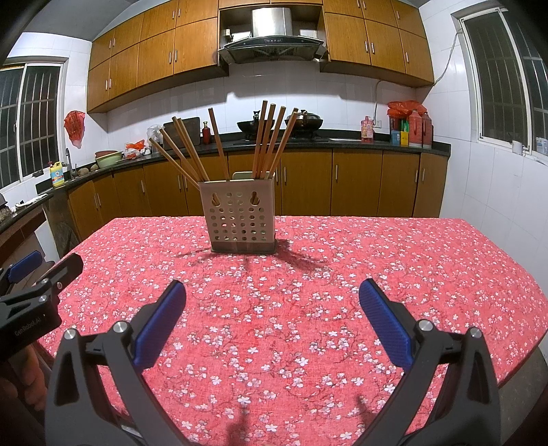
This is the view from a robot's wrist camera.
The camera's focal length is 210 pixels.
Prompt: Is the perforated beige holder at pixel (240, 225) too wide for a 0.26 m grip? Write 1 for yes and 0 for no.
Response: 0

Prompt: To move the perforated beige holder at pixel (240, 225) onto the spot where the red floral cloth at pixel (273, 352) is, which way and how far in camera left/right, up/down and forward/back?
Response: 0.059 m to the right / 0.142 m down / 0.172 m back

Prompt: can you tell me if the steel range hood is down or up from the red floral cloth at pixel (273, 352) in the picture?
Response: up

Prompt: Along the camera's depth axis, is the perforated beige holder at pixel (240, 225) closer or farther than the steel range hood?
Response: closer

